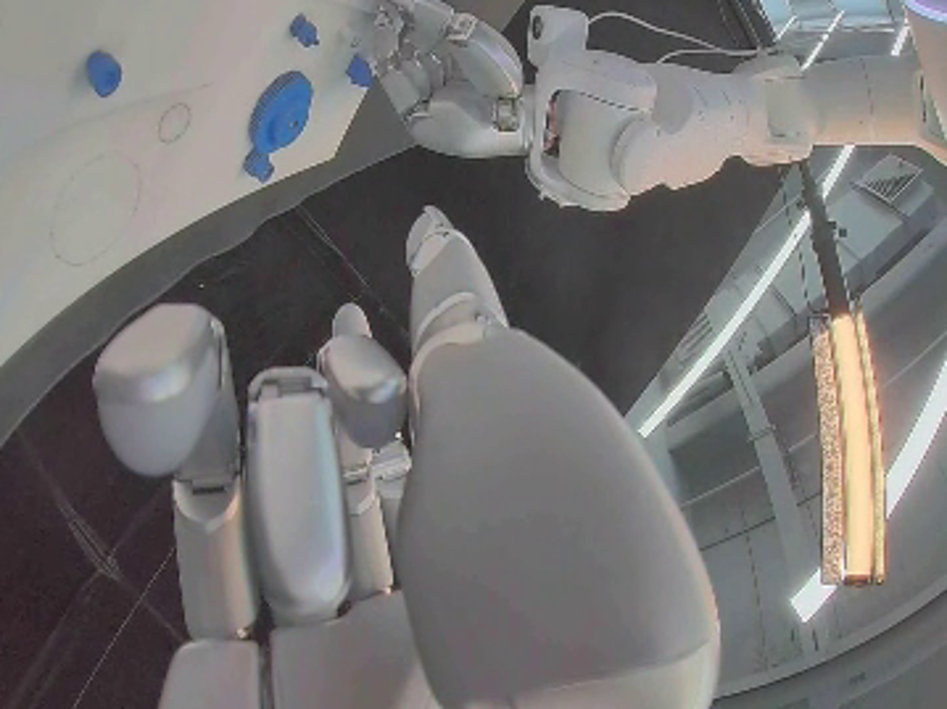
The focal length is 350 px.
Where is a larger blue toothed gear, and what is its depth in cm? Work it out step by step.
Location: (280, 117)
Opposite edges: (251, 175), (300, 75)
Apparent size = sqrt((300 - 251)^2 + (175 - 75)^2) = 111 px
True size: about 7.7 cm
Distance from the camera = focal length * true size / apparent size = 350 * 7.7 / 111 = 24.3 cm
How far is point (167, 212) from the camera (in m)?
0.195
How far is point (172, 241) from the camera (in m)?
0.221
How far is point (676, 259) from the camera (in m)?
1.116
